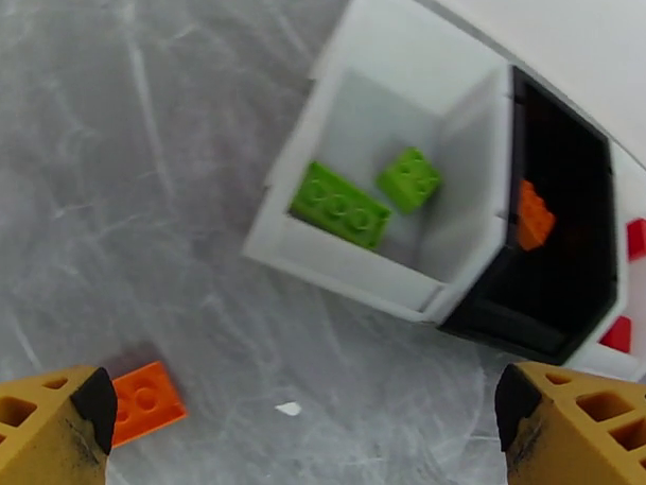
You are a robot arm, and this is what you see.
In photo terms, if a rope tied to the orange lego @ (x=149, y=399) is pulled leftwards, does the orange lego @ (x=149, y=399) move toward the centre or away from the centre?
away from the centre
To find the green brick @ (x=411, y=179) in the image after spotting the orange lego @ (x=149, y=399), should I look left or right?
right
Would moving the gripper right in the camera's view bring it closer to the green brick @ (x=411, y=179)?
yes
